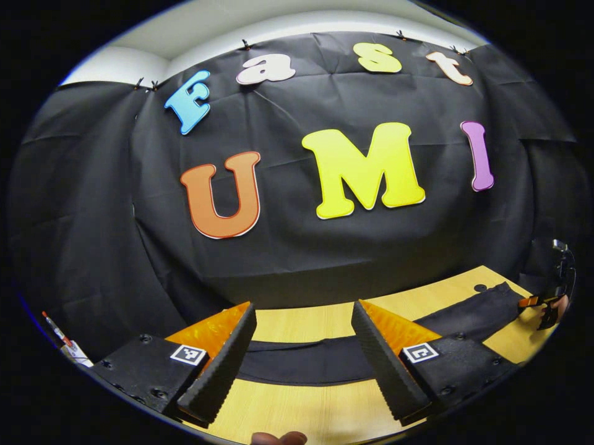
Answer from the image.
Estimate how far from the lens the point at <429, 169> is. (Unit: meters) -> ~0.531 meters.
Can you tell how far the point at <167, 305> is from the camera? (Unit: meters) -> ~0.714 meters.
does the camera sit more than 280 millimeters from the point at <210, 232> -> Yes.
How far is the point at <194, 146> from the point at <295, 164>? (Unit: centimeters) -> ~44.2 centimeters.
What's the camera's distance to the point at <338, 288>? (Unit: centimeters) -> ~63.2 centimeters.
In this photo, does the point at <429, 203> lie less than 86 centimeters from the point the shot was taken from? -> Yes.
